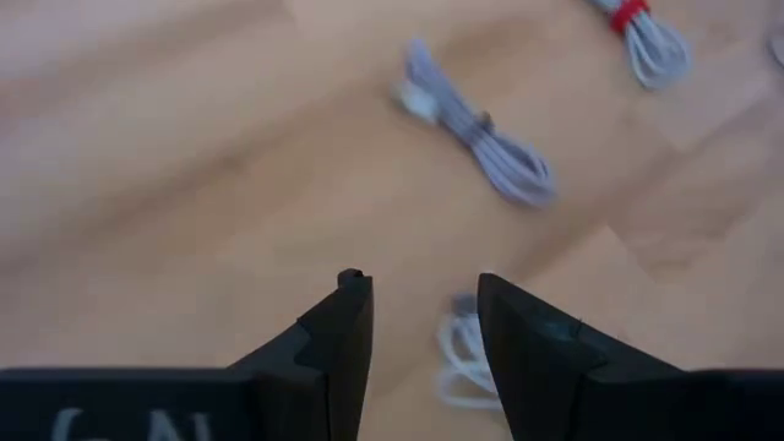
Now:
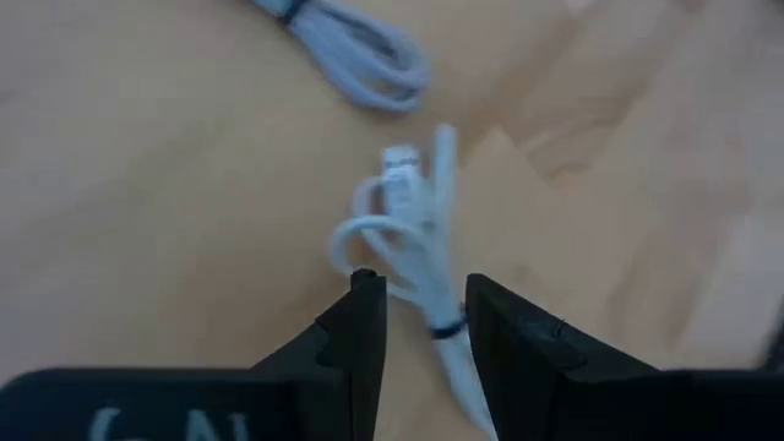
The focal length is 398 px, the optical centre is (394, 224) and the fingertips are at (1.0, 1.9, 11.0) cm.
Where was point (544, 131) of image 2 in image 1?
[648, 234]
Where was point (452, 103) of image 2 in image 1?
[573, 208]
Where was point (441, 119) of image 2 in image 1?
[563, 218]
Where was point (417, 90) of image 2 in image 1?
[546, 190]
